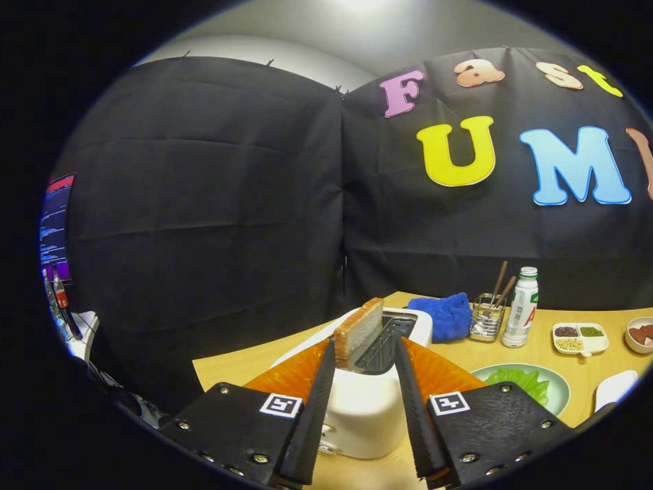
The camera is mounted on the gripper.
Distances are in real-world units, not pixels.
* **line length point x=237, y=341 to point x=374, y=118:** 134 centimetres.
* **line length point x=449, y=224 to point x=311, y=156:** 71 centimetres.
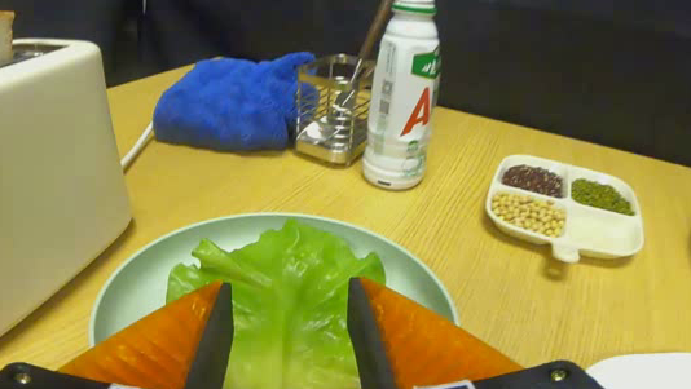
* **line length the white bottle near x=403, y=93 to point x=124, y=27:** 87 centimetres.
* **line length the wooden table near x=554, y=297 to the pale green plate near x=127, y=297:** 28 centimetres.
